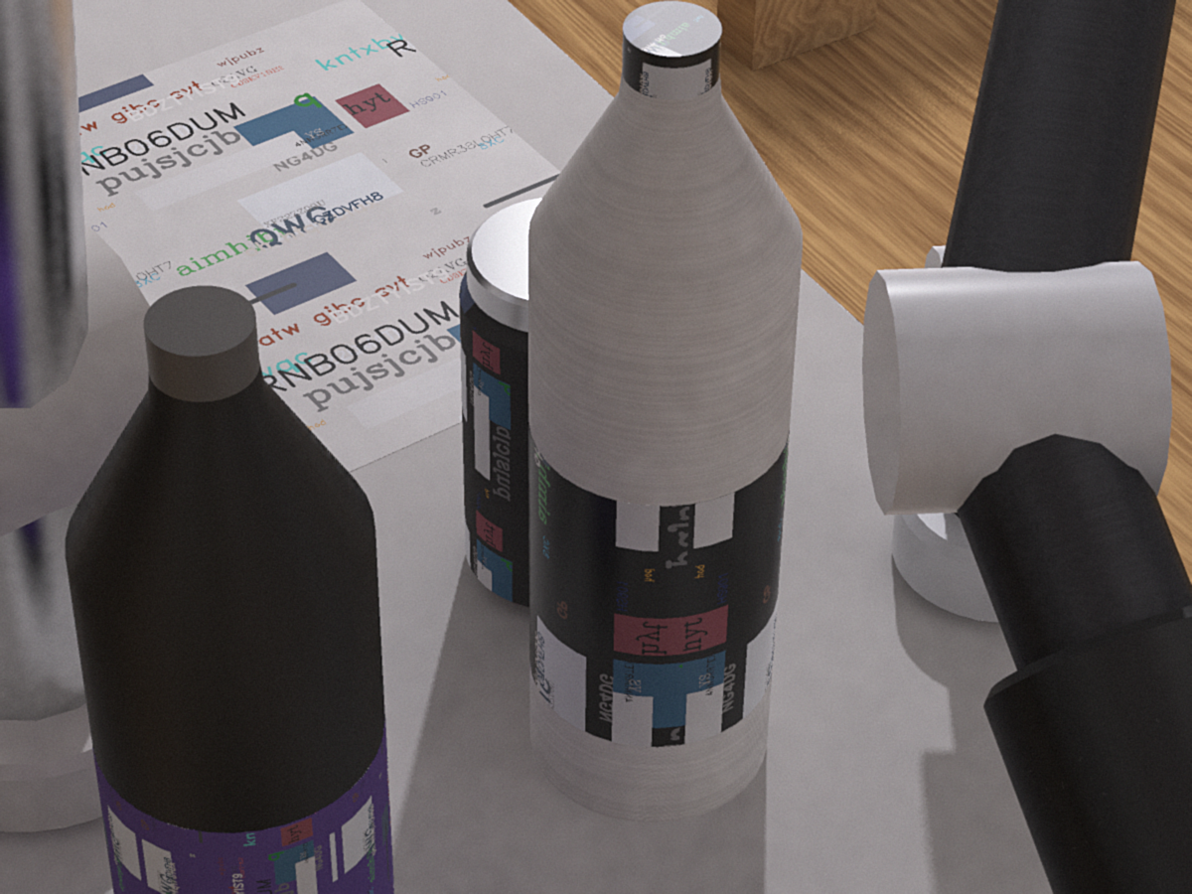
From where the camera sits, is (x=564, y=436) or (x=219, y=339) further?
(x=564, y=436)

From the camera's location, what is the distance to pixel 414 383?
4.155ft

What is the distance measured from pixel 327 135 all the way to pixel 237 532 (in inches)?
23.85

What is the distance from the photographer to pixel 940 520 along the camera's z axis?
1.16 m

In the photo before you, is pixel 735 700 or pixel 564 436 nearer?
pixel 564 436

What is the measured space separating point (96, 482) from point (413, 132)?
0.58 m

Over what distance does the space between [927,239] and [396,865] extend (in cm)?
153.0

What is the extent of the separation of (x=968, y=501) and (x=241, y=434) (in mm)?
200

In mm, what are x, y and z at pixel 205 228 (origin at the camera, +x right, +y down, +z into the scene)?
(-174, -97, 1345)

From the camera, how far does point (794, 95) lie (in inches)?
105.48

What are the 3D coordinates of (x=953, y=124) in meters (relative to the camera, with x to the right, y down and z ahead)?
(0.314, -0.283, 2.649)

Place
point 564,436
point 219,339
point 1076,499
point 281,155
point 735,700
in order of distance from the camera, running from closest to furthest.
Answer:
1. point 1076,499
2. point 219,339
3. point 564,436
4. point 735,700
5. point 281,155

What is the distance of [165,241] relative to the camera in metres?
1.34

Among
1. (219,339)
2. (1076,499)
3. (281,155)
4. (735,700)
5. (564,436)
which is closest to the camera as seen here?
(1076,499)

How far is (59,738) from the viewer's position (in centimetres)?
106.5

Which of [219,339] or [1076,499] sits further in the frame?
[219,339]

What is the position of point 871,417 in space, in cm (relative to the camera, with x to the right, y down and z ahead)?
(7.1, -0.8, 77.4)

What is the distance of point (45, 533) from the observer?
3.341 ft

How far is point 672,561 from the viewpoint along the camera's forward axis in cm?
99.9

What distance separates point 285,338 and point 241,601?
0.48 m

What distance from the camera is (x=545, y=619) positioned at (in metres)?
1.05

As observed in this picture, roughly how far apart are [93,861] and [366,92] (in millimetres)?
481

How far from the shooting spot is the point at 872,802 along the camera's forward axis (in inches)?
43.07
